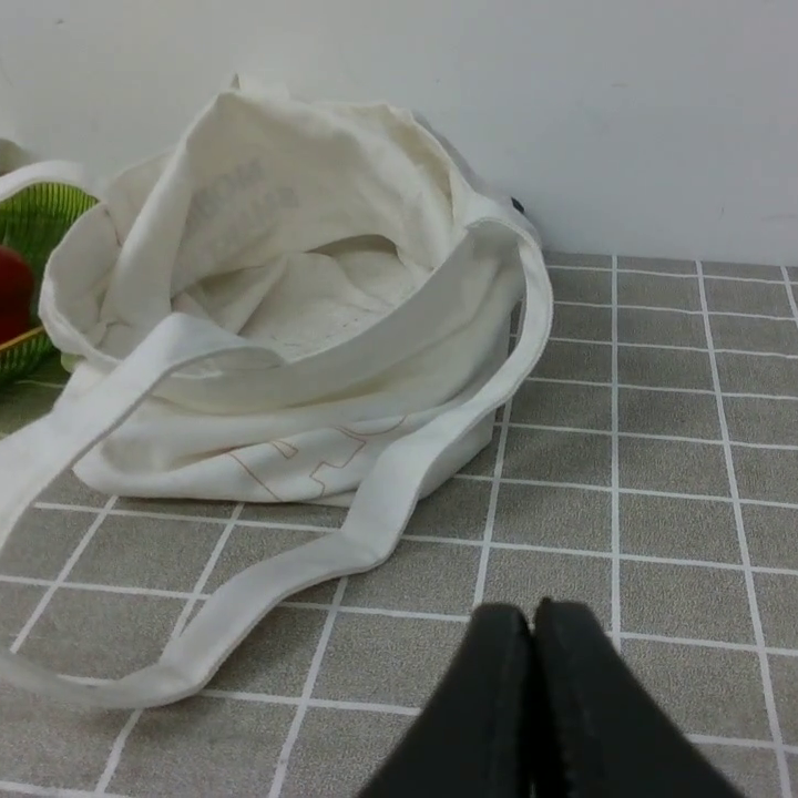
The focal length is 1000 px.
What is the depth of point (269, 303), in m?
0.485
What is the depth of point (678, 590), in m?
0.353
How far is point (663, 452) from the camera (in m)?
0.418
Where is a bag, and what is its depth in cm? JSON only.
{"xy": [293, 273], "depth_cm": 50.1}
